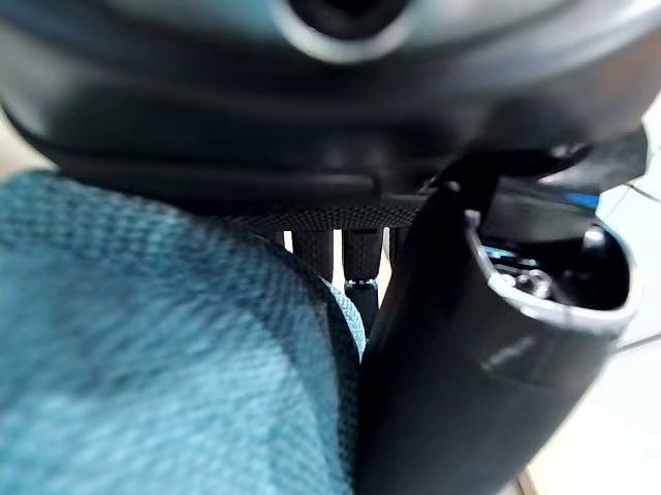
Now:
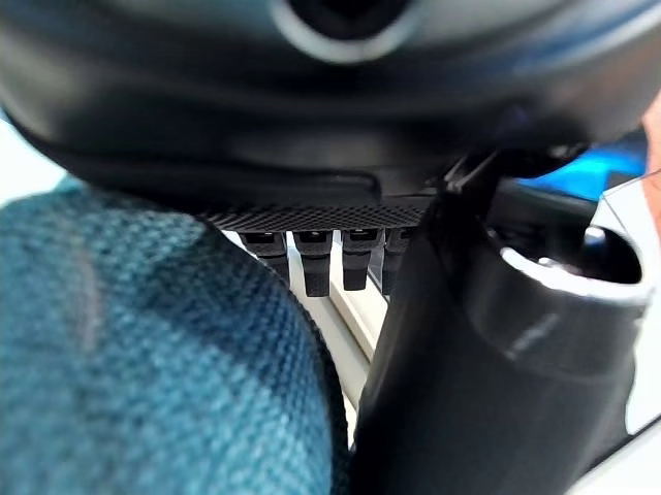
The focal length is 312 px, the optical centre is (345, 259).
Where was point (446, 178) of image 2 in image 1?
on the gripper
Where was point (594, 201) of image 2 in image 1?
on the gripper
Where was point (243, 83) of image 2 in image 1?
on the gripper
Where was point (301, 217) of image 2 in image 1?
on the gripper
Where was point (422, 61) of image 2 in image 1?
on the gripper
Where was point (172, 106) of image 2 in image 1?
on the gripper
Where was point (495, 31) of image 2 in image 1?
on the gripper
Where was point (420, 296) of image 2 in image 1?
on the gripper
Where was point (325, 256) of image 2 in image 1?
on the gripper
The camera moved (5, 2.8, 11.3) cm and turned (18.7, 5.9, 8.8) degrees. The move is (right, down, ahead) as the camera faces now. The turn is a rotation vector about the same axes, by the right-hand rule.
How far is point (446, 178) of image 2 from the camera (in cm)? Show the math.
Match in image 1: it moves with the camera, so can't triangulate
Depth ~ 6.3 cm
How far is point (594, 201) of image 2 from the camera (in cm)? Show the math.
Match in image 1: it moves with the camera, so can't triangulate
Depth ~ 5.6 cm
